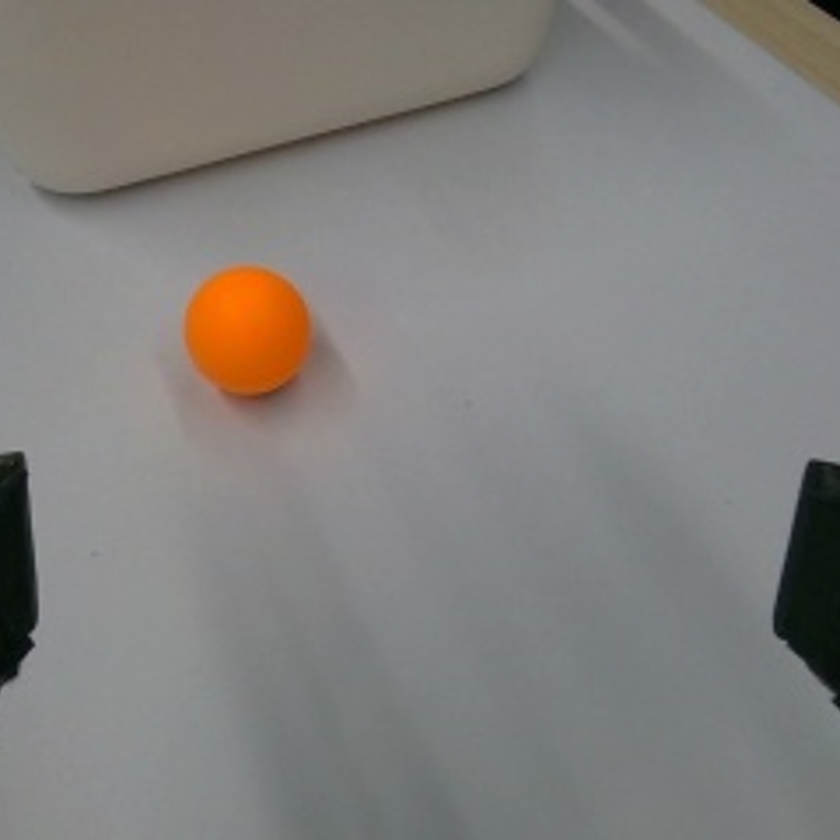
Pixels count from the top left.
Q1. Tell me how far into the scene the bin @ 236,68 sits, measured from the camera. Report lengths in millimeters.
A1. Approximately 278 mm.

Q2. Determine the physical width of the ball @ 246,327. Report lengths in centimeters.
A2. Somewhere near 4 cm.

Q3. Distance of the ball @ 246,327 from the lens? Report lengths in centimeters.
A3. It's about 22 cm away.

